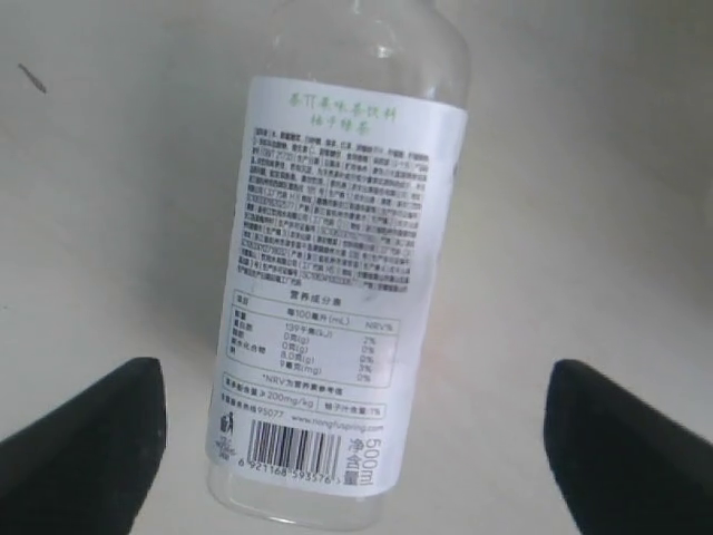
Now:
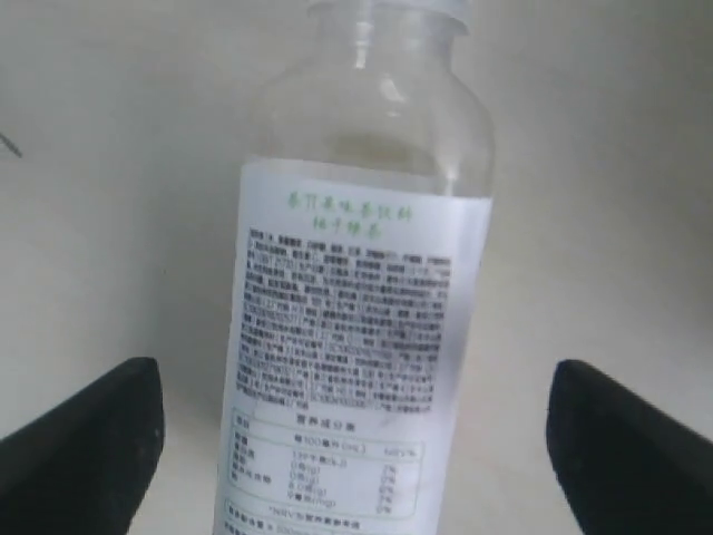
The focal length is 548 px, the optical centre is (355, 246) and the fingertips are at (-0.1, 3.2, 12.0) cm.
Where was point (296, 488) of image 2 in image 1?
[288, 357]
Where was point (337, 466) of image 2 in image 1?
[323, 337]
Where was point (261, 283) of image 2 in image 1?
[263, 174]
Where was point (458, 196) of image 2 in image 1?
[437, 101]
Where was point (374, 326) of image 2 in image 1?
[361, 212]
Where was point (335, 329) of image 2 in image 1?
[327, 214]
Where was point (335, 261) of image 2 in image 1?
[329, 154]
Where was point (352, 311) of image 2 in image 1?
[342, 198]
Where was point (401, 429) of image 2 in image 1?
[381, 305]
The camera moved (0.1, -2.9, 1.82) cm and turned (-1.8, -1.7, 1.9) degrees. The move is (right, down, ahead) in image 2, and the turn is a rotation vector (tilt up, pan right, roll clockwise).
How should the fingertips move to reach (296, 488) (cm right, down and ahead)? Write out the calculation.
Match in image 1: (288, 357)
Lens distortion: small
Corrected for the turn = (288, 357) rotated by (1.8, 1.7, -1.9) degrees = (308, 341)
Disparity in y = 341 - 488 = -147 px
Pixels from centre = 341 - 246 = 95 px
Depth = (focal length * move down - pixels from centre * move ahead) / disparity = (548 * (-2.9) - 95 * 1.82) / (-147) = (-1589.2 - 172.9) / (-147) = -1762.1 / (-147) = 12.0 cm
Right of the camera = (x - centre x) * depth / focal length = (296 - 355) * 12.0 / 548 = -1.3 cm
Down from the camera = (y - centre y) * depth / focal length = (488 - 246) * 12.0 / 548 = 5.3 cm
From the fingertips = (right, down, depth) - fingertips = (-1.3, 5.3, 12.0) - (-0.1, 3.2, 12.0) = (-1.2, 2.1, 0.0) cm
Is that point where the fingertips would close? no
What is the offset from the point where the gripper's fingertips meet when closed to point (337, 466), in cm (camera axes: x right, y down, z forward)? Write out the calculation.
Match in image 1: (323, 337)
Lens distortion: small
Corrected for the turn = (323, 337) rotated by (1.8, 1.7, -1.9) degrees = (342, 320)
Disparity in y = 320 - 466 = -146 px
Pixels from centre = 320 - 246 = 74 px
Depth = (focal length * move down - pixels from centre * move ahead) / disparity = (548 * (-2.9) - 74 * 1.82) / (-146) = (-1589.2 - 134.68) / (-146) = -1723.88 / (-146) = 11.8 cm
Right of the camera = (x - centre x) * depth / focal length = (337 - 355) * 11.8 / 548 = -0.4 cm
Down from the camera = (y - centre y) * depth / focal length = (466 - 246) * 11.8 / 548 = 4.7 cm
From the fingertips = (right, down, depth) - fingertips = (-0.4, 4.7, 11.8) - (-0.1, 3.2, 12.0) = (-0.3, 1.5, -0.2) cm
Is that point where the fingertips would close? maybe
